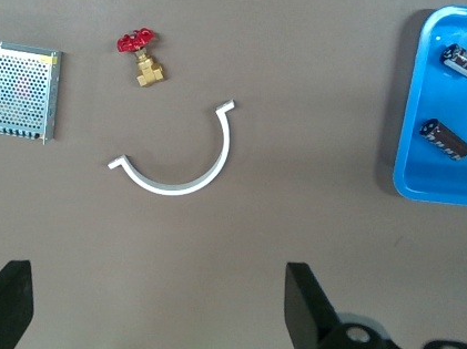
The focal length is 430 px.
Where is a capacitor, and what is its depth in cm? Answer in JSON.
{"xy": [439, 135], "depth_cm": 57.8}
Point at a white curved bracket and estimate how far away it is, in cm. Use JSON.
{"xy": [198, 184], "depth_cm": 61.8}
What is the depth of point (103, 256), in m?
0.670
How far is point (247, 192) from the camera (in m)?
0.637
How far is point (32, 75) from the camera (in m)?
0.587
